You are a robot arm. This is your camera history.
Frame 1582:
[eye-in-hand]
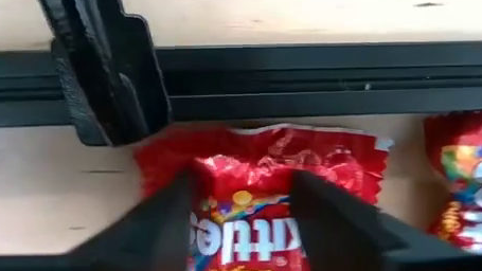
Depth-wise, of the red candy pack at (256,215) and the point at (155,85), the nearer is the point at (155,85).
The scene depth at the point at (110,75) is 2.7 inches.
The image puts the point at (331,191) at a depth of 3.5 inches.
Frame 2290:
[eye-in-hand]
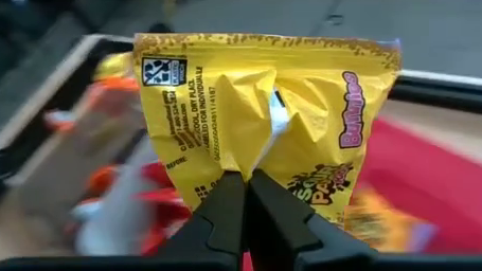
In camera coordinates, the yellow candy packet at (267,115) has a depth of 3.9 inches.
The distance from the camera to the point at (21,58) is 124.9 inches.
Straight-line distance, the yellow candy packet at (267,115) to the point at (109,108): 17.2 inches.
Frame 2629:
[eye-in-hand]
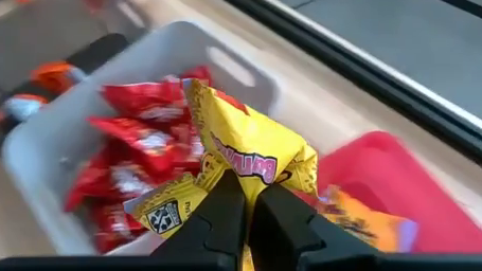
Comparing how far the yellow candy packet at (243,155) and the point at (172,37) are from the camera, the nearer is the yellow candy packet at (243,155).
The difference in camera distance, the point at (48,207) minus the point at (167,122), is -2.6 inches.
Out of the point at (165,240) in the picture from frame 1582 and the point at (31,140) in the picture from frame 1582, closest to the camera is the point at (165,240) in the picture from frame 1582.
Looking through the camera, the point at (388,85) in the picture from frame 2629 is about 13.7 inches away.
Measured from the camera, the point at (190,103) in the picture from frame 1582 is 3.4 inches away.
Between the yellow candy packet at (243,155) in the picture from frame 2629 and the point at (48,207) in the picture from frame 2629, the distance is 8.6 inches.
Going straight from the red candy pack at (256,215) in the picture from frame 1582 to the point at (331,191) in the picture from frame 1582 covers 1.0 inches.
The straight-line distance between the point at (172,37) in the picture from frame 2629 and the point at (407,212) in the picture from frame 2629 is 9.8 inches.
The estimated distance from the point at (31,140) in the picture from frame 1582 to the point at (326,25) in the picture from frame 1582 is 3.6 inches.
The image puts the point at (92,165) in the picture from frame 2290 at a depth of 19.3 inches.
